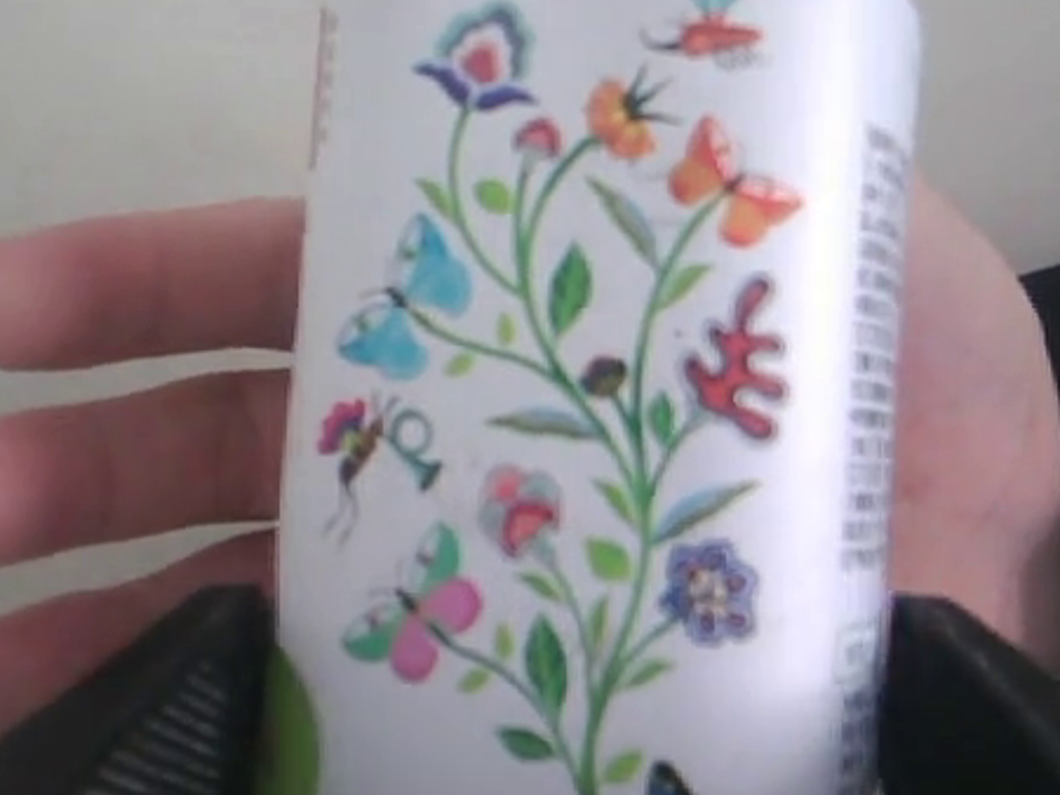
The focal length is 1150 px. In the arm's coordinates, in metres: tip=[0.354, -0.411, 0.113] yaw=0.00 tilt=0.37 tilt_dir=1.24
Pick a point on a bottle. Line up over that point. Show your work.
Bottle: pixel (584, 596)
Where the gripper would land: (591, 677)
Offset right in the picture ≈ -0.004 m
Offset up in the picture ≈ 0.013 m
Picture right, in the arm's axes = (cos(yaw), sin(yaw)) = (cos(0.00), sin(0.00)) = (1.000, 0.000)
Picture up, in the arm's axes = (-sin(yaw), cos(yaw)) = (0.000, 1.000)
Move = offset right × picture right + offset up × picture up = -0.004 × (1.000, 0.000) + 0.013 × (0.000, 1.000) = (-0.004, 0.013) m
New position = tip + move = (0.354, -0.411) + (-0.004, 0.013) = (0.350, -0.398) m
Distance to move = √((-0.004)² + 0.013²) = 0.014 m
Lined up to begin with (within 0.02 m)? 0.014 < 0.02, so yes
